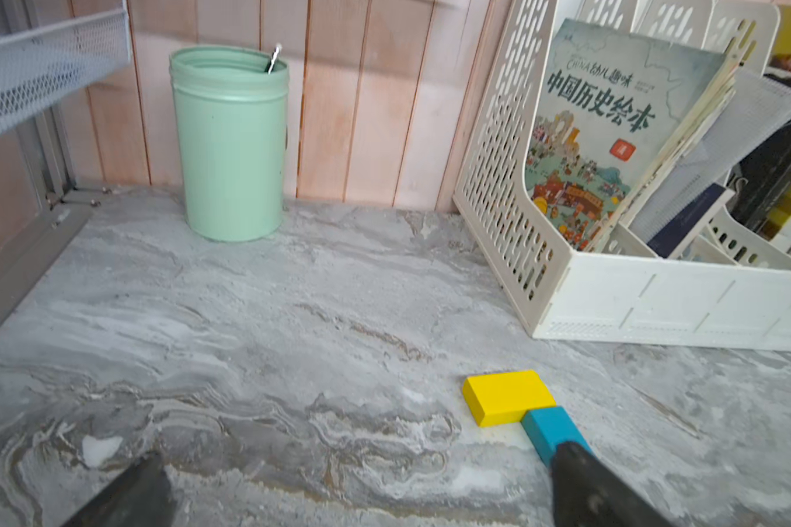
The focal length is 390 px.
**How much approach distance remains between the fingertips and the yellow block seen at (501, 397) in inches? Answer in a sentence.**
For the fingertips to be even with the yellow block seen at (501, 397), the arm must advance 5.5 inches.

**Which direction, left or right, aligns the end effector with the yellow block seen at (501, 397)? Answer in a sentence.**
Relative to my fingers, the yellow block seen at (501, 397) is on my right.

**how far till the fingertips are even with the teal block seen at (547, 423)
Answer in inches. Answer in a sentence.**
The forward distance from the fingertips along the tool axis to the teal block seen at (547, 423) is 4.9 inches.

**Lateral shift needed to align the end effector with the teal block seen at (547, 423) in inches? Answer in a sentence.**
The lateral offset of the teal block seen at (547, 423) from the gripper fingertips is 5.1 inches to the right.

